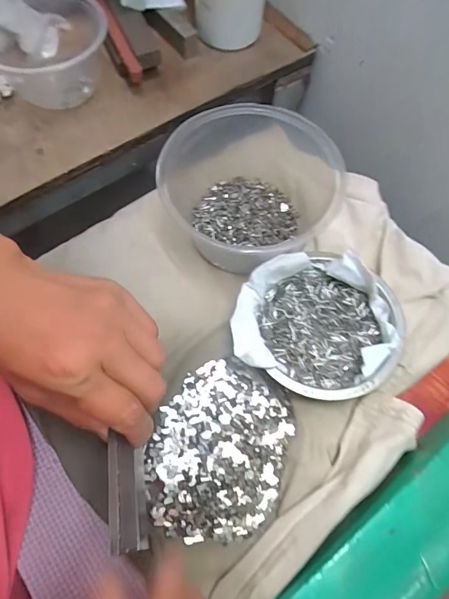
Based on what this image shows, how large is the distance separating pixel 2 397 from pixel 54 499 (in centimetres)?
8.1

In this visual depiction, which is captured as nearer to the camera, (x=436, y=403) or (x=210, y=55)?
(x=436, y=403)

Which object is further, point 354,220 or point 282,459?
point 354,220

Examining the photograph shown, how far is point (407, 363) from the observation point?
31.6 centimetres

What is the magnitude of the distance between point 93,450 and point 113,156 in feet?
0.867

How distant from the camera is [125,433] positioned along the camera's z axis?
0.209 metres

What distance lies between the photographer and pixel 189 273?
35.5 centimetres

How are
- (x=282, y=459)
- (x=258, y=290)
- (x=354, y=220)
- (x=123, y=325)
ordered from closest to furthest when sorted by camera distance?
1. (x=123, y=325)
2. (x=282, y=459)
3. (x=258, y=290)
4. (x=354, y=220)

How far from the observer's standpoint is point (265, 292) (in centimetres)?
33.7

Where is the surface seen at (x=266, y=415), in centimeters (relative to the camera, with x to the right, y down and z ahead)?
(3.1, 8.7, 29.7)

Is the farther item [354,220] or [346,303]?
[354,220]

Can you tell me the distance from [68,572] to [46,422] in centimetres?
9.9

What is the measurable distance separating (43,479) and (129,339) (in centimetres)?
15.1

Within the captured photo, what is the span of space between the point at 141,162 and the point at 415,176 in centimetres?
40.8

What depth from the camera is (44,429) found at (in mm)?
293

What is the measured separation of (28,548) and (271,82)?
469 mm

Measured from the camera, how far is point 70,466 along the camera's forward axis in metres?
0.293

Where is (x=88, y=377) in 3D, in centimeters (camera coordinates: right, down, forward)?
(-6.6, 3.8, 19.2)

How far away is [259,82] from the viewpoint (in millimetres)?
414

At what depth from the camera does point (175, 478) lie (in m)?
0.280

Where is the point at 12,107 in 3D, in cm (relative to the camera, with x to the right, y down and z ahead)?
(-20.4, -18.6, 38.2)

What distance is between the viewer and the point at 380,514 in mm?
237

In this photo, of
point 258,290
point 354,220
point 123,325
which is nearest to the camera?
point 123,325
